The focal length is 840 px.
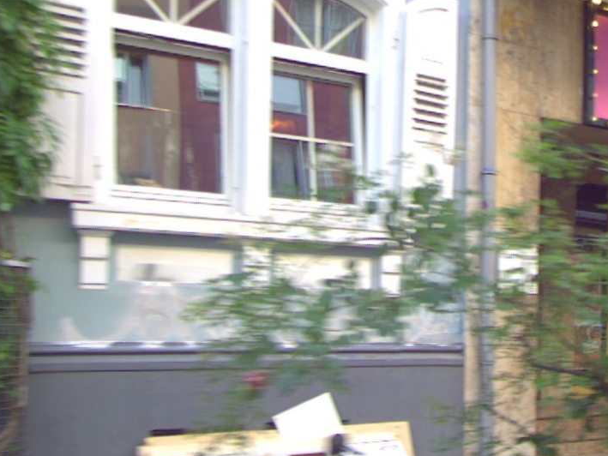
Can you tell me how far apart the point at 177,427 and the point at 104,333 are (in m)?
0.77

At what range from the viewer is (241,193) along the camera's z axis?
5917 mm

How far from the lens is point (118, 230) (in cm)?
556

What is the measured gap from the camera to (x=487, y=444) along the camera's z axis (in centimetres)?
643

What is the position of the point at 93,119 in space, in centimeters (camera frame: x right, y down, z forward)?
(-128, -63, 550)

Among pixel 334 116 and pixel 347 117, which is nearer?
pixel 347 117

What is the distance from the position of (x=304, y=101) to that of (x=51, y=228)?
7.00 feet

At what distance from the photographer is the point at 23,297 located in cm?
525

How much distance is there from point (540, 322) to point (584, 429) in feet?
1.99

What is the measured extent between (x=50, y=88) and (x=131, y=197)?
87cm

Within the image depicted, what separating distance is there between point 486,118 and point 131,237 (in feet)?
9.41

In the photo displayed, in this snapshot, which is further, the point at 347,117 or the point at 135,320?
the point at 347,117

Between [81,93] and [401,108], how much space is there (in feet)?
7.50

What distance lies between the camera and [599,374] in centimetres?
278

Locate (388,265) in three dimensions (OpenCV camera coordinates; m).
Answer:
(0.26, 0.11, 2.54)

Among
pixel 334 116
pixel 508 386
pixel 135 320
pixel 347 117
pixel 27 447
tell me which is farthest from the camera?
pixel 334 116

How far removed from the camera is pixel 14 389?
4.94 m

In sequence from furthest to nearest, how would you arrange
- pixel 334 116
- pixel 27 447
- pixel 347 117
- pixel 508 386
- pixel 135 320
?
pixel 334 116, pixel 347 117, pixel 135 320, pixel 27 447, pixel 508 386

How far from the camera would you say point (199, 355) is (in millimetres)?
2864

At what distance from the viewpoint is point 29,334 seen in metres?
5.26

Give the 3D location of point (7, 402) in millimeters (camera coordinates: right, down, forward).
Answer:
(-1668, 959, 4938)

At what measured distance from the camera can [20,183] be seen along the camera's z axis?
4927 millimetres

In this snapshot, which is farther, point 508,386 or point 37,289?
point 37,289
